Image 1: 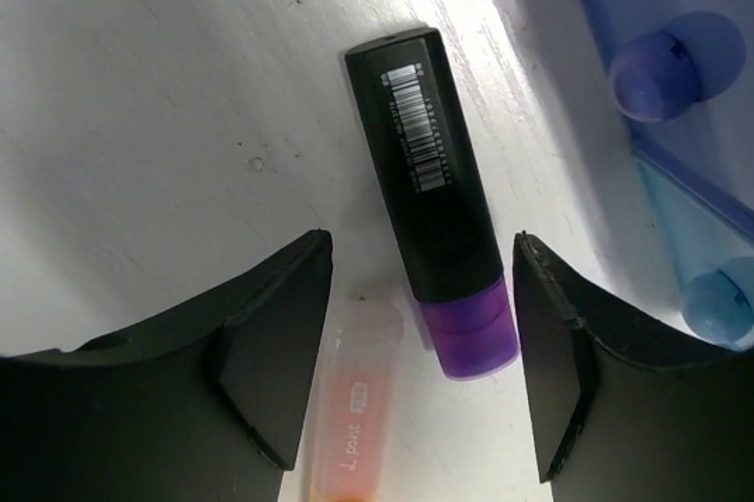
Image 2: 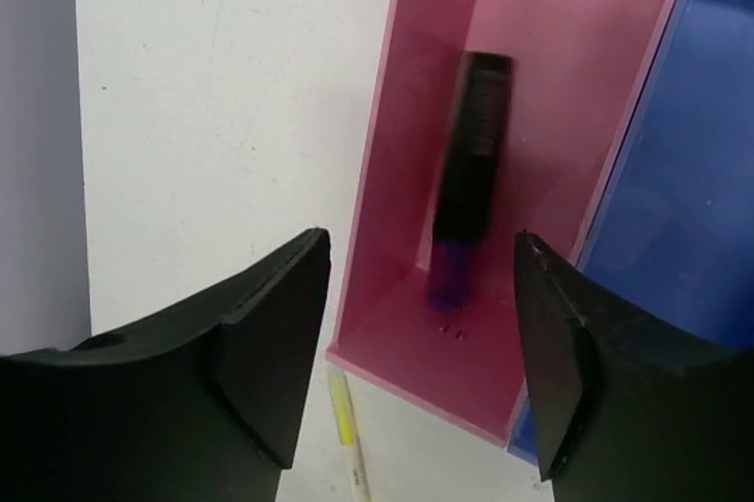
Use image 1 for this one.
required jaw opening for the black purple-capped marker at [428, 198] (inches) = 1
